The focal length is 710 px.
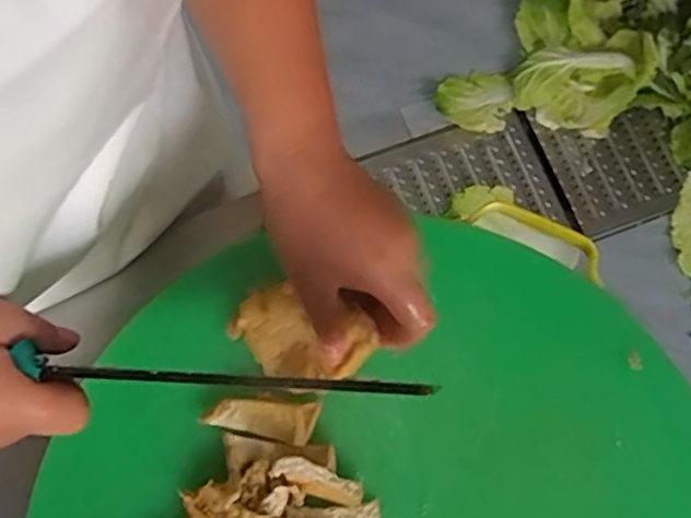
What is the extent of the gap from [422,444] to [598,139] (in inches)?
45.10

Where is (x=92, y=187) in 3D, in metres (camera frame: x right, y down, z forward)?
(-0.111, -0.032, 0.313)

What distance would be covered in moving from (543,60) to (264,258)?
1.152m

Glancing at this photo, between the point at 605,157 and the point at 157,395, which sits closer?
the point at 157,395

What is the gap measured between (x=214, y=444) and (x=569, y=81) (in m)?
1.236

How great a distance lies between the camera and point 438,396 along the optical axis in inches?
16.97

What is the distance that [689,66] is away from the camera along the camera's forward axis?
1442 mm

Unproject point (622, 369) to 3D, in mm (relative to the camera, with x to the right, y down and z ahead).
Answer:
(171, 68, 438)

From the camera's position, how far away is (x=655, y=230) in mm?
1419

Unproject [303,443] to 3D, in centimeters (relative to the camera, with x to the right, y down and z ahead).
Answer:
(-2.4, 10.6, 40.8)

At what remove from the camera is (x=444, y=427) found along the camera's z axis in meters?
0.429

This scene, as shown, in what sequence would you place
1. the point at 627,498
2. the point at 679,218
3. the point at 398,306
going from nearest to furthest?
the point at 398,306 < the point at 627,498 < the point at 679,218

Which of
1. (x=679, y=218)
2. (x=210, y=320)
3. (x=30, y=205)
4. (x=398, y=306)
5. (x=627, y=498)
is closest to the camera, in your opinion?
(x=30, y=205)

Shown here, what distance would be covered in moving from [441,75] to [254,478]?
4.105ft

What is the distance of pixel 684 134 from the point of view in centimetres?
141.5

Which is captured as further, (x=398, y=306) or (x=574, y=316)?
(x=574, y=316)

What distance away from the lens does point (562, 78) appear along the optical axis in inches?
56.71

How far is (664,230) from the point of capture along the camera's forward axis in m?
1.412

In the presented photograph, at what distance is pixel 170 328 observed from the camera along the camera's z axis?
18.33 inches

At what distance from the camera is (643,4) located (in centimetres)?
154.5

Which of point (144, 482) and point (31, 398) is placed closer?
point (31, 398)

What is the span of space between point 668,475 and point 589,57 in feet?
3.932
